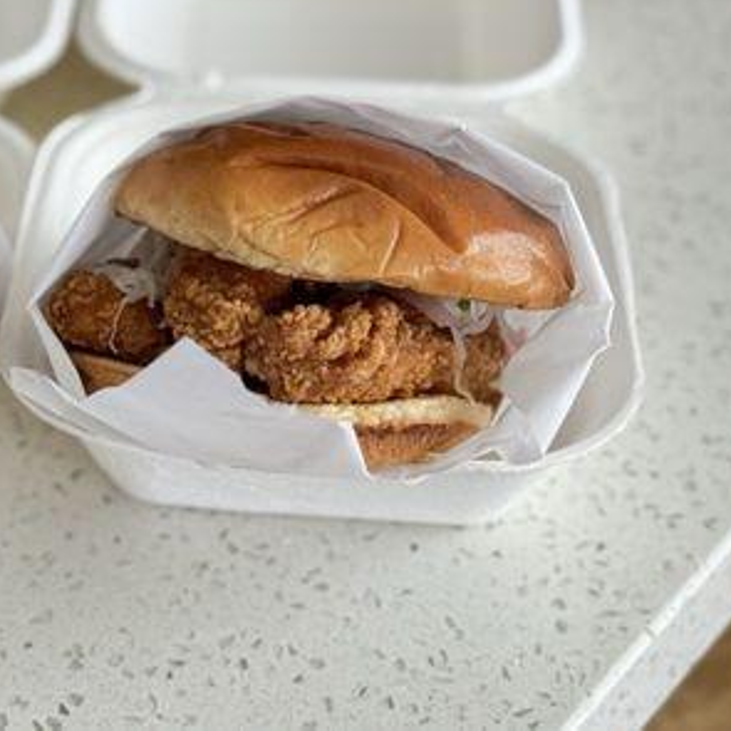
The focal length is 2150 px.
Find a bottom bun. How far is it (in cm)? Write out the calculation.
Pixel: (367, 420)
Edges: (80, 370), (486, 424)
Size in the image = sqrt((486 - 80)**2 + (424 - 370)**2) = 410 px
Physical size ~ 10.3 cm
Distance from the camera = focal length * physical size / size in the image = 2150 * 10.3 / 410 = 54.0 cm
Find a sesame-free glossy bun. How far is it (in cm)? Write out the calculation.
Pixel: (348, 211)
Edges: (130, 172), (571, 266)
Size in the image = sqrt((571 - 130)**2 + (266 - 172)**2) = 451 px
Physical size ~ 11.1 cm
Distance from the camera = focal length * physical size / size in the image = 2150 * 11.1 / 451 = 52.9 cm
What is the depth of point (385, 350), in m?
0.533
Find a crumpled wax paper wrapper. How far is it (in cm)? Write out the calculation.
Pixel: (281, 429)
Edges: (8, 375), (608, 291)
Size in the image = sqrt((608 - 8)**2 + (375 - 291)**2) = 606 px
Physical size ~ 15.0 cm
Distance from the camera = focal length * physical size / size in the image = 2150 * 15.0 / 606 = 53.2 cm
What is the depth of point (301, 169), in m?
0.530
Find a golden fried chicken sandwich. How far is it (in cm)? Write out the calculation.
Pixel: (323, 281)
Edges: (65, 276), (566, 301)
Size in the image = sqrt((566 - 65)**2 + (301 - 276)**2) = 502 px
Physical size ~ 12.4 cm
Distance from the camera = focal length * physical size / size in the image = 2150 * 12.4 / 502 = 53.1 cm
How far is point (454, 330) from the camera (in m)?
0.552
